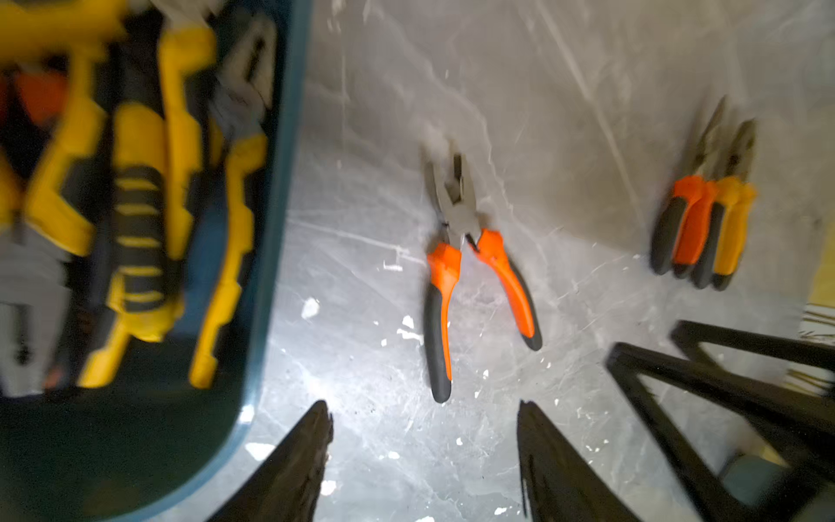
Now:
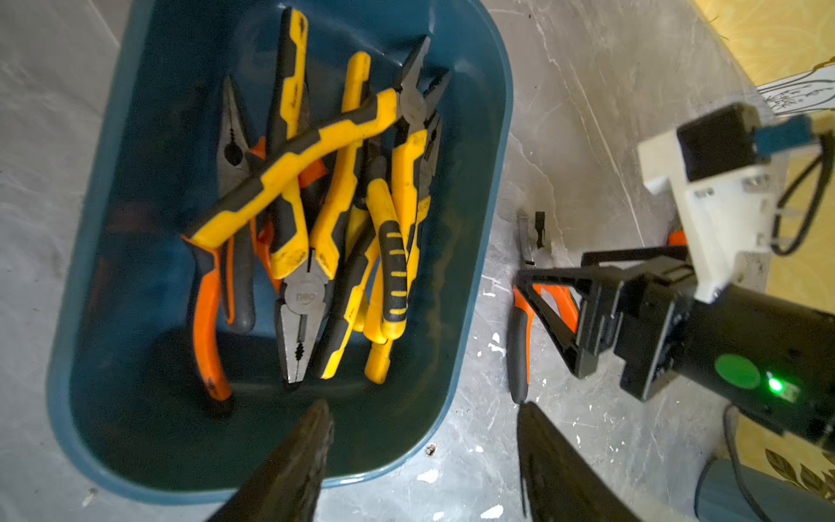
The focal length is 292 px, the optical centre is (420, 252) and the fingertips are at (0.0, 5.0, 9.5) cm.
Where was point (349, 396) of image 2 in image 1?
[164, 403]
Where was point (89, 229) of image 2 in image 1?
out of view
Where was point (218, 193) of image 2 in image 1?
out of view
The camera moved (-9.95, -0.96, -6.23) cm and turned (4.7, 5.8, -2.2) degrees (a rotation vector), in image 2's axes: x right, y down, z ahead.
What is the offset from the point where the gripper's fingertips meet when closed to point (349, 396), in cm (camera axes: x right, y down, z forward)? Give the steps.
Match in image 1: (164, 403)
Lens distortion: small
Corrected for the turn = (164, 403) rotated by (-4.7, -5.8, 2.2) degrees = (84, 441)
Parallax in x = 84 − 349 = -265 px
Pixels from centre = 84 − 420 = -336 px
Depth = (focal length × move right − pixels from centre × move ahead) / parallax = (292 × (-9.95) − (-336) × (-6.23)) / (-265) = (-2905.4 − 2093.28) / (-265) = -4998.68 / (-265) = 18.9 cm
Right of the camera ≈ -4.6 cm
Down from the camera ≈ 8.8 cm
Offset = (right, down, depth) − fingertips = (-4.6, 8.8, 18.9) − (0.0, 5.0, 9.5) = (-4.6, 3.8, 9.4) cm
Between the fingers? no
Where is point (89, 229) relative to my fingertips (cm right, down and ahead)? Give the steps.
Match in image 1: out of view, so can't triangulate
Depth ≈ 9.7 cm
Right of the camera = (x − centre x) × depth / focal length = (89 − 420) × 9.7 / 292 = -11.0 cm
Down from the camera = (y − centre y) × depth / focal length = (229 − 252) × 9.7 / 292 = -0.8 cm
Offset = (right, down, depth) − fingertips = (-11.0, -0.8, 9.7) − (0.0, 5.0, 9.5) = (-11.0, -5.8, 0.2) cm
Between the fingers? no
